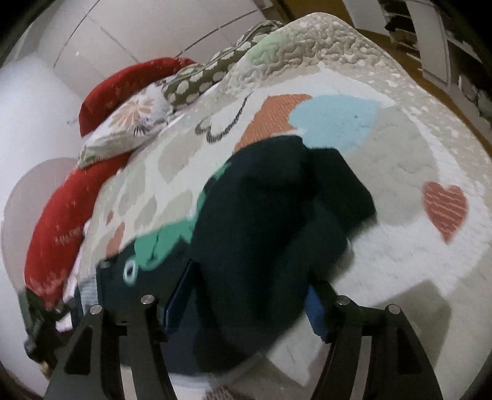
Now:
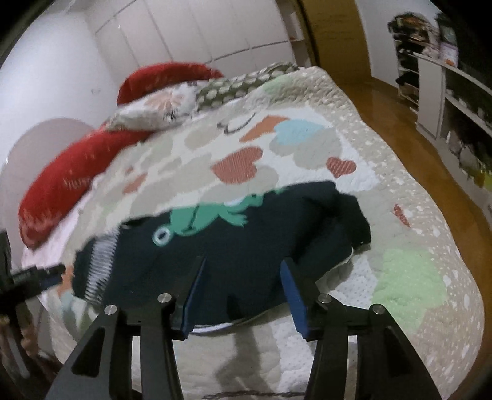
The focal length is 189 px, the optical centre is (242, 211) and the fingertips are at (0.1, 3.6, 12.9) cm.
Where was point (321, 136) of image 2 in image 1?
[387, 127]
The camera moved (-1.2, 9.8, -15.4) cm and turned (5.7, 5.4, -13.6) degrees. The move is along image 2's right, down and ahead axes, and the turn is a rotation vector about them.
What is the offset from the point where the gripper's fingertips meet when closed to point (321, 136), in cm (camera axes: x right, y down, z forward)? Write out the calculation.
In image 1: (387, 127)
Lens distortion: too large to triangulate
Estimated depth ≈ 28.2 cm
Right of the camera ≈ 13.2 cm
Down from the camera ≈ -12.7 cm
Offset = (right, down, depth) - fingertips = (13.2, -12.7, 28.2) - (0.1, 3.6, 12.9) = (13.1, -16.3, 15.3) cm
Between the fingers? no
